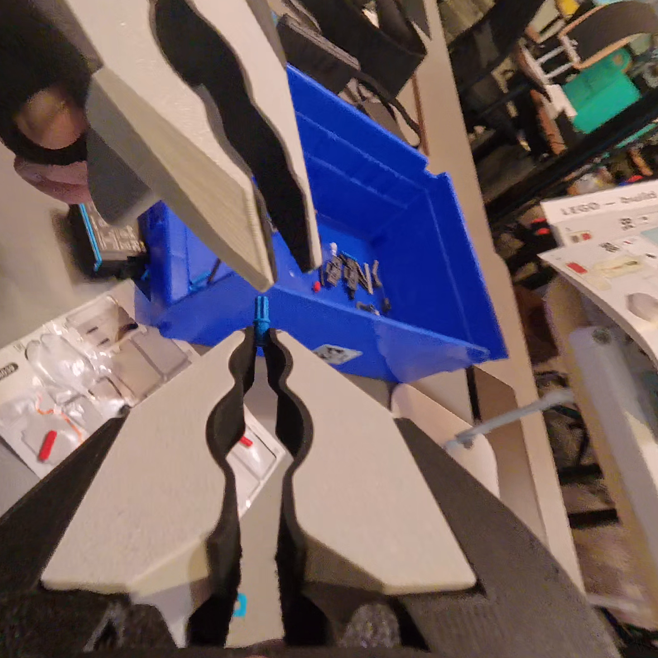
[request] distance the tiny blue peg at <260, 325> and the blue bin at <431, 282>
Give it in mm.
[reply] 367
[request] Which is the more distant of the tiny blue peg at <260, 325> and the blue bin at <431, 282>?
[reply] blue bin
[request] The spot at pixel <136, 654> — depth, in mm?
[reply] 45
